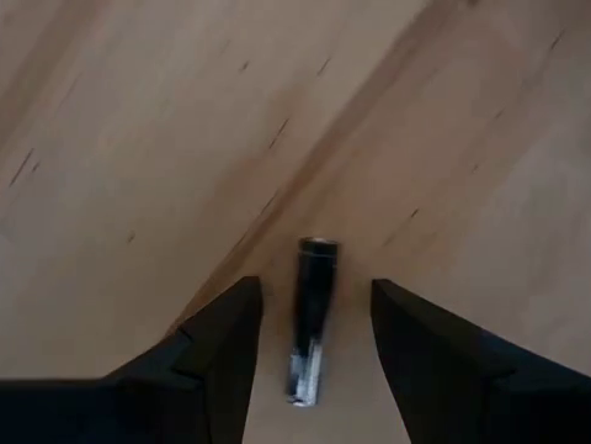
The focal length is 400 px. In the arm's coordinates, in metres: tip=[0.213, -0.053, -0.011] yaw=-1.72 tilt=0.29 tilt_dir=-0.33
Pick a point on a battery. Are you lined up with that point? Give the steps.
Battery: pixel (312, 318)
Going straight down, the gripper lands at: (312, 295)
Offset right in the picture ≈ 0.000 m
Offset up in the picture ≈ -0.005 m
Picture right, in the arm's axes = (cos(yaw), sin(yaw)) = (cos(-1.72), sin(-1.72)) = (-0.149, -0.989)
Picture up, in the arm's axes = (-sin(yaw), cos(yaw)) = (0.989, -0.149)
Move = offset right · picture right + offset up · picture up = 0.000 · (-0.149, -0.989) + (-0.005) · (0.989, -0.149) = (-0.005, 0.001) m
Goal = tip + move = (0.213, -0.053) + (-0.005, 0.001) = (0.208, -0.052) m
Distance to move = √((-0.005)² + 0.001²) = 0.005 m
Lined up (within 0.02 m)? 0.005 < 0.02, so yes
